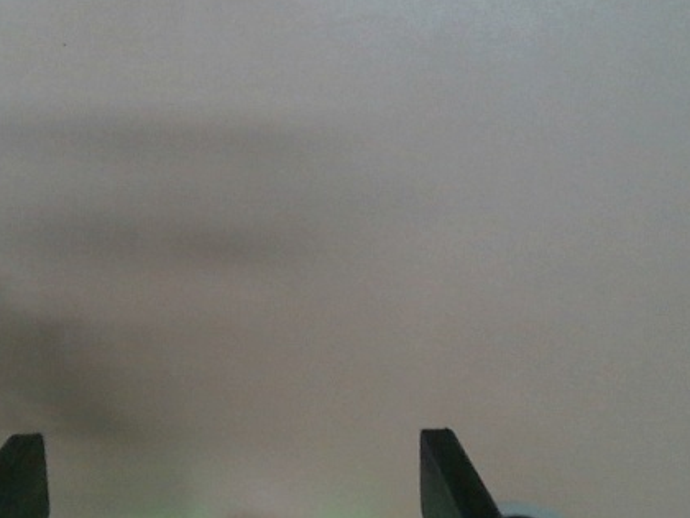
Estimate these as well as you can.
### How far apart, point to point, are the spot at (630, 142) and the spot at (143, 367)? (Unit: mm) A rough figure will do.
510

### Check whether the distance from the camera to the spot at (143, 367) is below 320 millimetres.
No

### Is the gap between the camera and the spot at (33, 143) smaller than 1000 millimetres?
Yes

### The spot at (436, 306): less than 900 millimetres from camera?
Yes

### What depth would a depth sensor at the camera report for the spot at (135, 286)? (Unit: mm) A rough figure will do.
618

